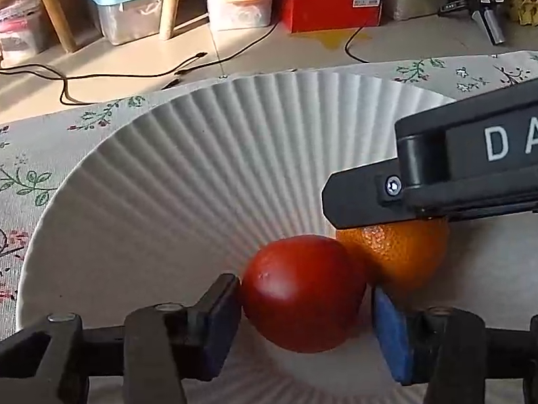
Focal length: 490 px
<question>What camera-frame translation would place the red tomato @ [303, 284] exactly where the white ribbed plate @ [223, 172] is (left/right, up/down, forward/back)? Measure in inches.</question>
<answer>1.3 in to the left, 1.3 in up, 2.3 in forward</answer>
<question>Is the red tomato @ [303, 284] too wide for gripper fingers that max out at 3 in? (yes/no)</question>
<answer>no</answer>
